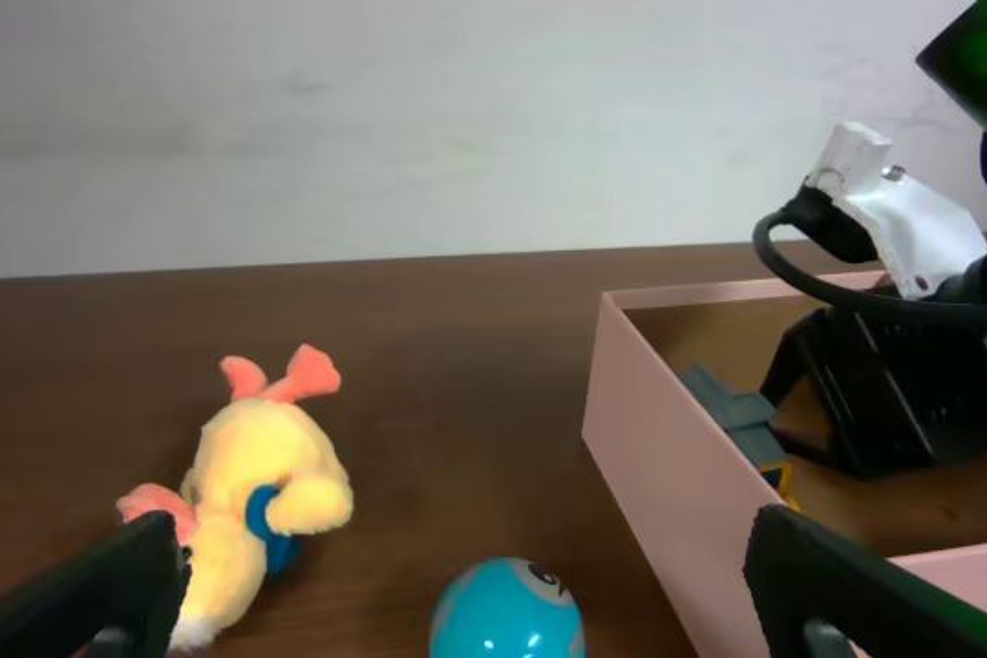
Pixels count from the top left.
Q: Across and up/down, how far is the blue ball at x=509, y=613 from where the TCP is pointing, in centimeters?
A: 1.3 right, 10.8 down
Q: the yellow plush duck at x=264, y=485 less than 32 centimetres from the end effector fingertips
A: yes
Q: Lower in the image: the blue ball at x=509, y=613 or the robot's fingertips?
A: the blue ball at x=509, y=613
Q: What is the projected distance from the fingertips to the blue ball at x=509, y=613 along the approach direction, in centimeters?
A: 7.2
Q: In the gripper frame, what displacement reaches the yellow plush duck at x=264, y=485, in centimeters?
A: 9.4 left, 10.8 down, 13.9 forward
